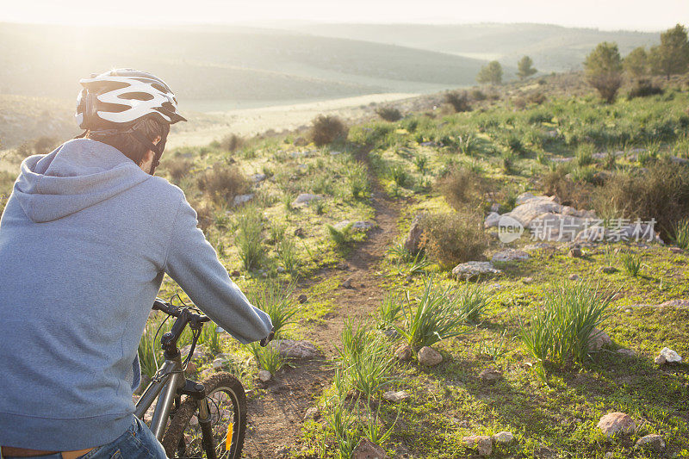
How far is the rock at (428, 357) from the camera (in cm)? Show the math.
Edges: (417, 356), (442, 356)
Physical span ≈ 20.4 cm
Span in the image = 442 - 417 = 25 px
Focal length ≈ 420 px
Depth = focal length × physical span / span in the image = 420 × 20.4 / 25 = 342.7 cm
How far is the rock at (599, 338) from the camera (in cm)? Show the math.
Edges: (588, 341), (611, 341)
Physical span ≈ 17.8 cm
Span in the image = 611 - 588 = 23 px
Depth = focal length × physical span / span in the image = 420 × 17.8 / 23 = 325.0 cm
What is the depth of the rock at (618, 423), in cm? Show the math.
Edges: (598, 427), (633, 419)
Physical span ≈ 21.4 cm
Span in the image = √((633 - 598)² + (427 - 419)²) = 36 px
Depth = focal length × physical span / span in the image = 420 × 21.4 / 36 = 249.7 cm
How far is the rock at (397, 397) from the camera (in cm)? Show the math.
Edges: (382, 396), (409, 396)
Physical span ≈ 19.3 cm
Span in the image = 409 - 382 = 27 px
Depth = focal length × physical span / span in the image = 420 × 19.3 / 27 = 300.2 cm
